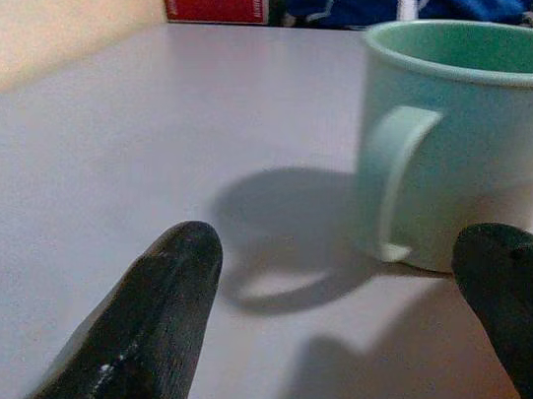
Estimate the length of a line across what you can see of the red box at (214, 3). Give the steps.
Physical size ~ 15.2 cm
Edges: (166, 3), (268, 3)
Apparent size = 268 - 166 = 102 px
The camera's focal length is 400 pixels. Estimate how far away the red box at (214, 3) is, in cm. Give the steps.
Distance from the camera = focal length * physical size / apparent size = 400 * 15.2 / 102 = 59.6 cm
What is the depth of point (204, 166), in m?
0.23
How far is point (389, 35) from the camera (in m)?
0.17
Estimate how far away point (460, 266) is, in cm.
10.0
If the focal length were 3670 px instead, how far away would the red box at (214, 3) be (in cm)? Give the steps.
Distance from the camera = focal length * physical size / apparent size = 3670 * 15.2 / 102 = 546.9 cm
